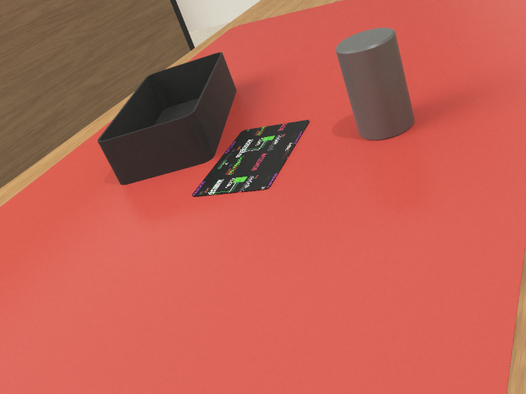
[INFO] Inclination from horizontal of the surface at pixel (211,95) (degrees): 90
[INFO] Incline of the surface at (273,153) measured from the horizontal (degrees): 0
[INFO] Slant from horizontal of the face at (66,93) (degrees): 90
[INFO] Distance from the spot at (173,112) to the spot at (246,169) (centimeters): 17
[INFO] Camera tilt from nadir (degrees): 62
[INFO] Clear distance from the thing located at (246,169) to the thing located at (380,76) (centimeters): 4
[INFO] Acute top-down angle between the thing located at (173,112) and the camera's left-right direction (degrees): 85
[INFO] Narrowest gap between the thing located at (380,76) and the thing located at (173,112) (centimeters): 10
